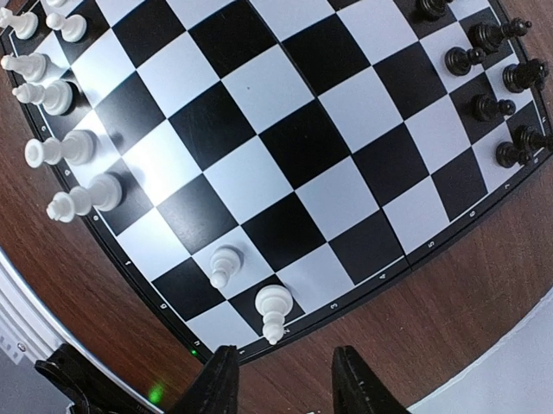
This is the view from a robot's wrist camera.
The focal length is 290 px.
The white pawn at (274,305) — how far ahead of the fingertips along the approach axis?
roughly 5 centimeters

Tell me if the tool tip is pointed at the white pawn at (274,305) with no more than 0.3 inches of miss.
nope

